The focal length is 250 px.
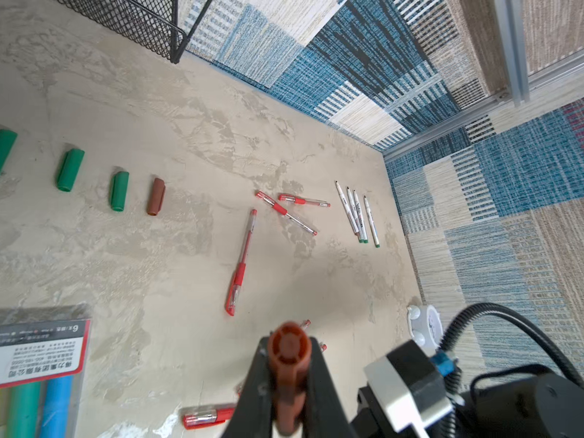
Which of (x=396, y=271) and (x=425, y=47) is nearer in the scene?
(x=425, y=47)

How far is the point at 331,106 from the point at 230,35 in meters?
0.30

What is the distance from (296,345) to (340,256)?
1.520 ft

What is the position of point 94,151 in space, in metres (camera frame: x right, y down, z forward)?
(-0.218, -0.070, 0.269)

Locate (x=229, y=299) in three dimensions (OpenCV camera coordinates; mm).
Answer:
(-83, 99, 325)

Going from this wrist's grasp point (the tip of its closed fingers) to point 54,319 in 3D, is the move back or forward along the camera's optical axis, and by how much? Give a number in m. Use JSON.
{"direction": "forward", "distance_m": 0.110}

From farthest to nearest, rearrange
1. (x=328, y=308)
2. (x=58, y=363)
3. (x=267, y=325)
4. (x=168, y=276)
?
1. (x=328, y=308)
2. (x=267, y=325)
3. (x=168, y=276)
4. (x=58, y=363)

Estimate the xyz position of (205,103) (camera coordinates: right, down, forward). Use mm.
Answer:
(-140, -175, 394)

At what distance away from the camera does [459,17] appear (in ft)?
1.52

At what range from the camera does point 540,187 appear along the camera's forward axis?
608 millimetres

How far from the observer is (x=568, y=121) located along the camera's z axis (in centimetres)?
57.9

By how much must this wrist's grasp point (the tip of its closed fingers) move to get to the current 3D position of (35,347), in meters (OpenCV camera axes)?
(-0.198, 0.045, 0.095)

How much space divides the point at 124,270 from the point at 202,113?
0.799 feet

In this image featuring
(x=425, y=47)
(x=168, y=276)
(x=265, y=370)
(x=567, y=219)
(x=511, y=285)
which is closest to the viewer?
(x=265, y=370)

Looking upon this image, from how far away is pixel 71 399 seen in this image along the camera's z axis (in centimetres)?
20.8

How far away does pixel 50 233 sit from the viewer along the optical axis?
0.23m

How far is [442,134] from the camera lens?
30.43 inches

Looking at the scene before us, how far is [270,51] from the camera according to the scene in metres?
0.45

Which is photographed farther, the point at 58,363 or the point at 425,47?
the point at 425,47

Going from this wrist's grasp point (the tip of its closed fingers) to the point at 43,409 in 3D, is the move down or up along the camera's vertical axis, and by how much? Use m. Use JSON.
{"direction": "down", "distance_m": 0.089}

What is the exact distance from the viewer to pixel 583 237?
21.85 inches

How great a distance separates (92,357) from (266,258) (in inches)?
8.81

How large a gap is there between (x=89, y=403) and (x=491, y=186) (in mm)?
897

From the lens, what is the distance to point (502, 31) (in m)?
0.45

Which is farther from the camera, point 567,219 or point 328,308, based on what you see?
point 567,219

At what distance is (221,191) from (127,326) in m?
0.19

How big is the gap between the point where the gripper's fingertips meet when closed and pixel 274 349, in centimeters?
2.4
